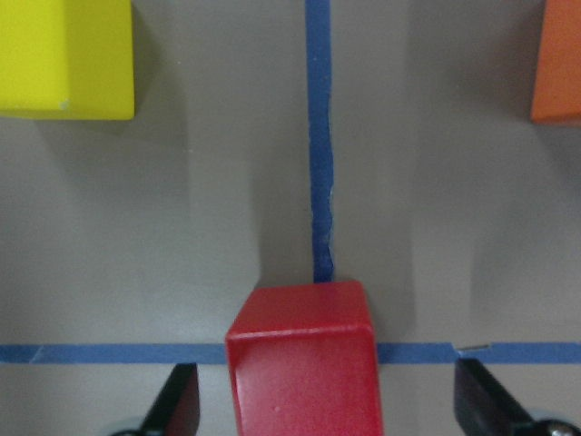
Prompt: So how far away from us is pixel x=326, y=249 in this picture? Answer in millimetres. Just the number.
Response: 181

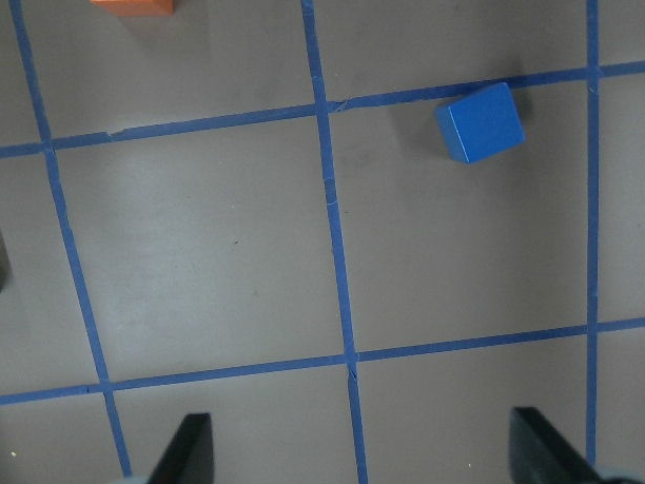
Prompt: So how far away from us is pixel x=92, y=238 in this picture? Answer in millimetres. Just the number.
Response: 456

